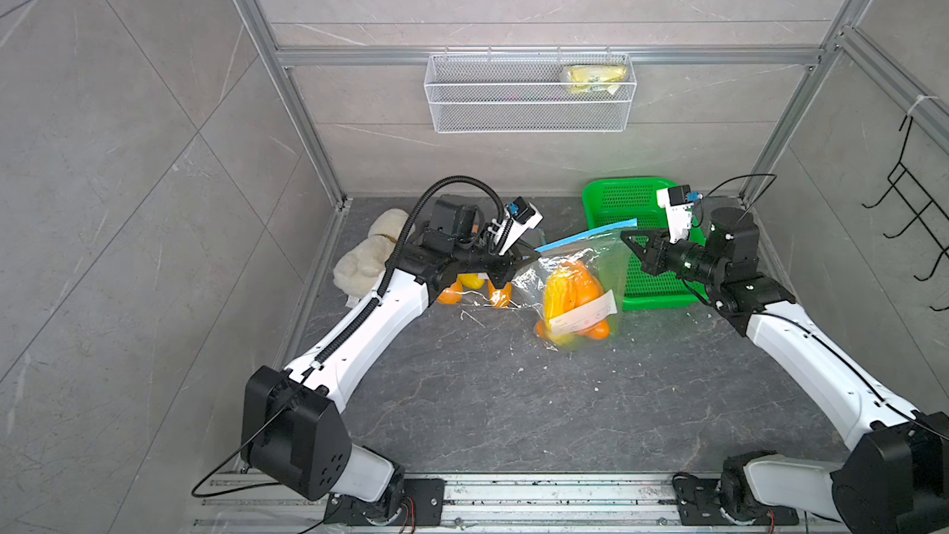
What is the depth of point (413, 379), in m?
0.898
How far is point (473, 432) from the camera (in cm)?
83.3
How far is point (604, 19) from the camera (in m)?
0.897
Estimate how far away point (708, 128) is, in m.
1.105
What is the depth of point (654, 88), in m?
1.014
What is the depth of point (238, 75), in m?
0.852
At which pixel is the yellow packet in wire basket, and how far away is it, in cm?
(584, 79), 86.4 cm
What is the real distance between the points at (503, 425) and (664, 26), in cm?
87.5
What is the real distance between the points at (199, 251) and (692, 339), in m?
0.990
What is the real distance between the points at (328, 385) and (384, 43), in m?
0.750
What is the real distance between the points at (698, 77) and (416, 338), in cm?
88.0
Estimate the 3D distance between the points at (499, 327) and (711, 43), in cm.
77.2
